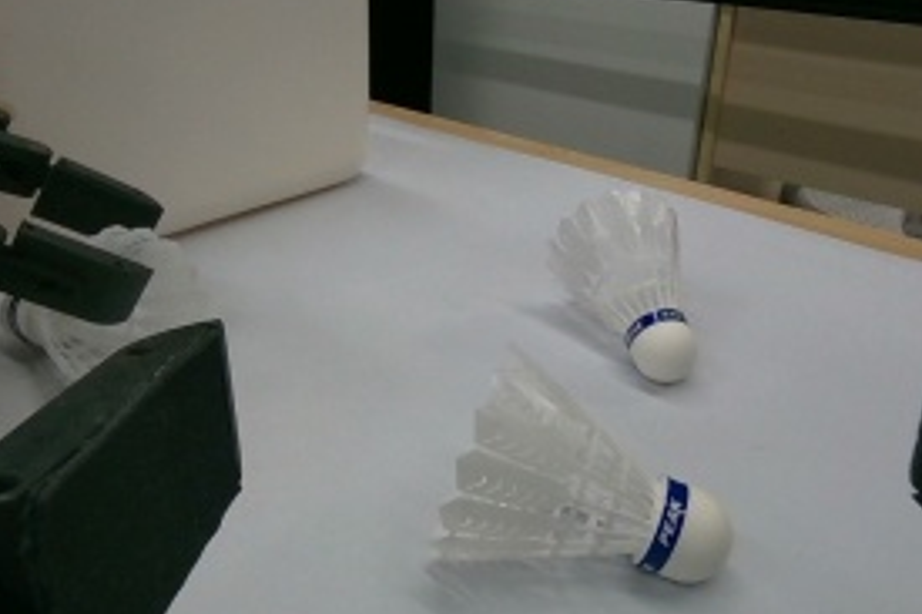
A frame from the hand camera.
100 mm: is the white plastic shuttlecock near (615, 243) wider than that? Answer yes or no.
No.

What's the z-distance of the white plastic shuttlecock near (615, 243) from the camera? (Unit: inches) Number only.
12.0

